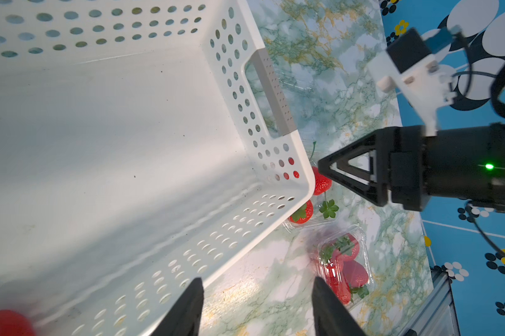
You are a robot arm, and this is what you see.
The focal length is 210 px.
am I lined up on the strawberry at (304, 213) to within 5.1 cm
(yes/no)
no

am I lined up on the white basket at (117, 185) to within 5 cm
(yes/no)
no

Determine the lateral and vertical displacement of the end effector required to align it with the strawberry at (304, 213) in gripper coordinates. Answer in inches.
It's 2.8 in right and 3.4 in down.

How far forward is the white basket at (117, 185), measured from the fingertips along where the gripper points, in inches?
4.3 in.

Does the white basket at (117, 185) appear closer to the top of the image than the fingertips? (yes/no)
Yes.

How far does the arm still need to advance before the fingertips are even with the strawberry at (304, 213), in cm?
Looks like 16.6 cm.

